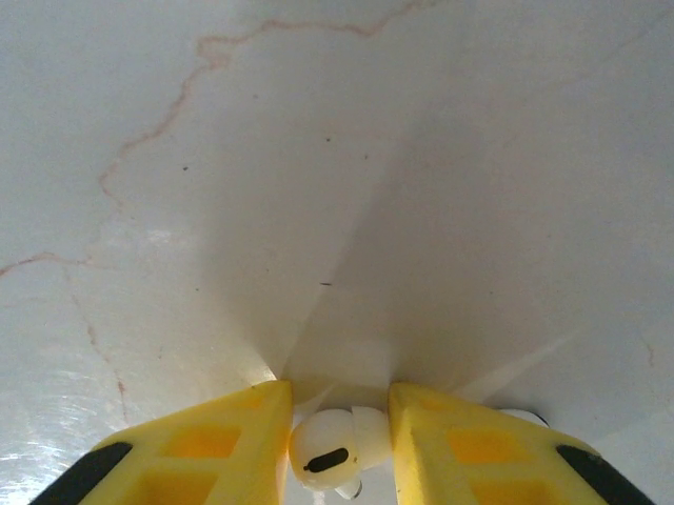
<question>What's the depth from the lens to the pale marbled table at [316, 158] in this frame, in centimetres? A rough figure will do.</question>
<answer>The depth is 6 centimetres.</answer>
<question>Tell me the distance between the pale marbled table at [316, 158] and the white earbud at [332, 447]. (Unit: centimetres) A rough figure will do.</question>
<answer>The distance is about 6 centimetres.</answer>
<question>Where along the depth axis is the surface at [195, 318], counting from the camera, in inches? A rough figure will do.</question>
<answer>The camera is 3 inches from the surface at [195, 318].</answer>
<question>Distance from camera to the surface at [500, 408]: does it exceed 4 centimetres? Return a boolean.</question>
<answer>True</answer>
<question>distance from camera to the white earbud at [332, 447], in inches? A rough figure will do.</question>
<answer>It's roughly 3 inches from the lens.</answer>
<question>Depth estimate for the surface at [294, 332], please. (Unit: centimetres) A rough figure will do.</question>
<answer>Its depth is about 8 centimetres.</answer>
